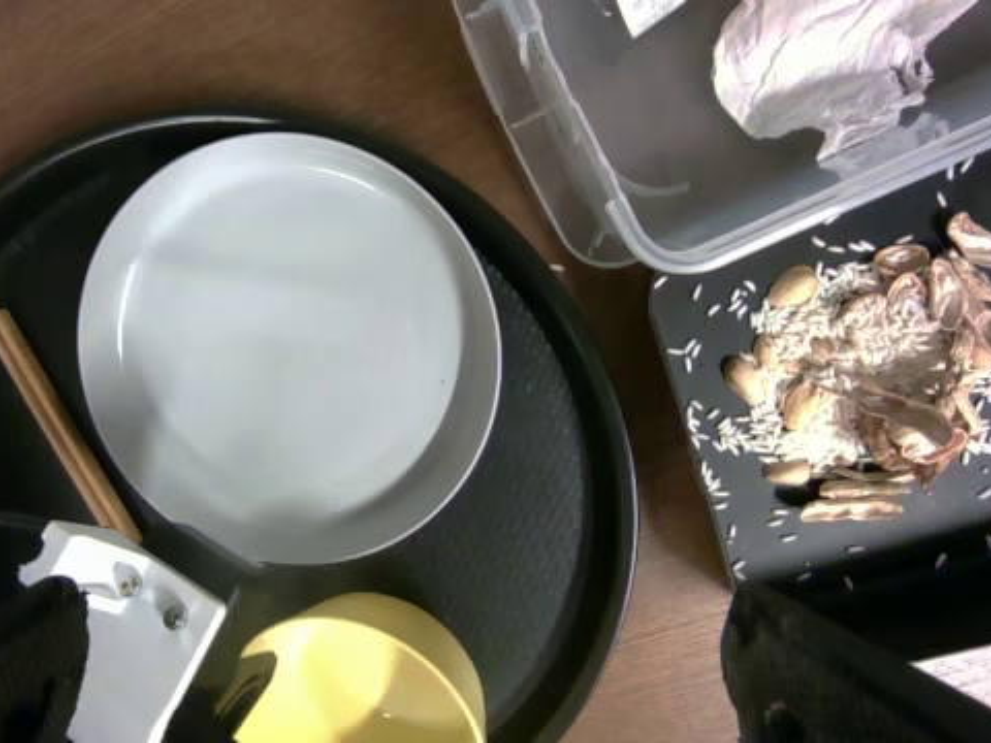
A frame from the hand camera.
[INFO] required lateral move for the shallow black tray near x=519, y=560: right
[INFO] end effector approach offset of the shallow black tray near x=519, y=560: 17.1 cm
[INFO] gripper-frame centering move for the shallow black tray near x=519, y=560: right 5.3 cm / down 13.6 cm
